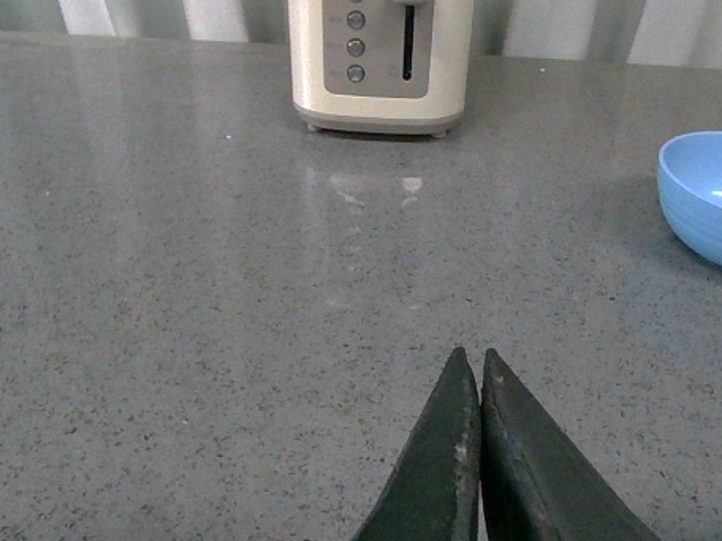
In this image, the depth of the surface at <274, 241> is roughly 41.3 cm.
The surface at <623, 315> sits 34.6 cm from the camera.
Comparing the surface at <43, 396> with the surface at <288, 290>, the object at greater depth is the surface at <288, 290>.
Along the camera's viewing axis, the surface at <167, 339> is 33.4 cm out.
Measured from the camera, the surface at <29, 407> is 29.6 cm away.
